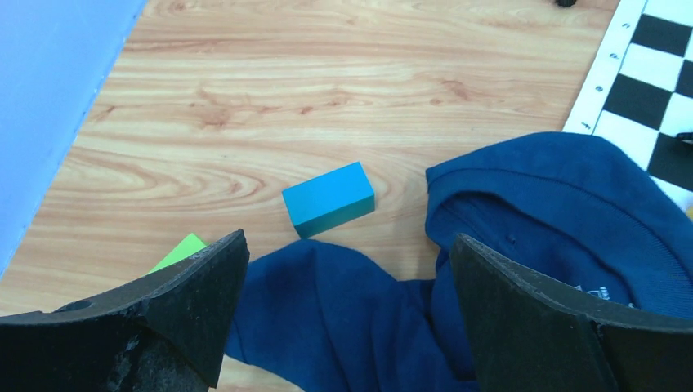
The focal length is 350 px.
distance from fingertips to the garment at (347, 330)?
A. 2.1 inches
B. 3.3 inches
A. 2.1 inches

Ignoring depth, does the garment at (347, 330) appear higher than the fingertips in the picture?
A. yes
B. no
B. no

